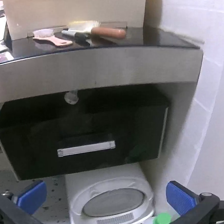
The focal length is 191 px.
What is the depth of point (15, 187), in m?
1.014
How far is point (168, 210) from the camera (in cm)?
63.6
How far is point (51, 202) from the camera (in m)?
0.944
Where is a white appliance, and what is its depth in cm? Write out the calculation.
Position in the image: (110, 205)
Edge pixels: (69, 208), (153, 193)
Size in the image = √((153 − 69)² + (208 − 193)²) = 85 px
Real size ≈ 31.6 cm
Depth = focal length × real size / size in the image = 191 × 31.6 / 85 = 71.0 cm
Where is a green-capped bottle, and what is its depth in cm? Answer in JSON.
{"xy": [161, 221], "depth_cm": 54.9}
